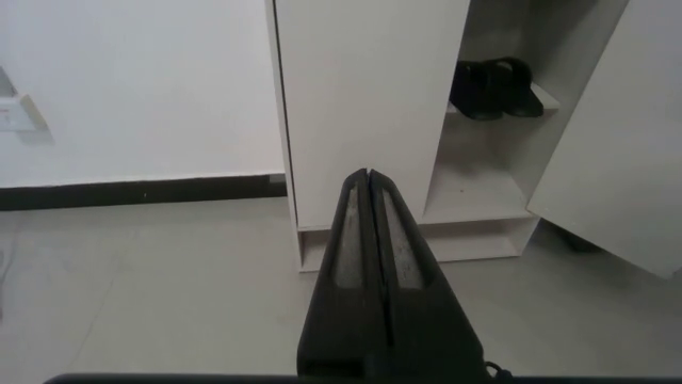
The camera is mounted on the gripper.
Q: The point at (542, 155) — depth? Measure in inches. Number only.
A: 29.8
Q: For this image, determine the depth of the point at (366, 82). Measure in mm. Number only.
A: 533
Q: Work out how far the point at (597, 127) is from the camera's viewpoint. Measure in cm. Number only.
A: 62.0
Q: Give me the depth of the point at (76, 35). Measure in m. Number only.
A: 0.729
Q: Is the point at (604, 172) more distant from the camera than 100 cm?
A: No.
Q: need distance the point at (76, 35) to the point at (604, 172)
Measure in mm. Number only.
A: 1090
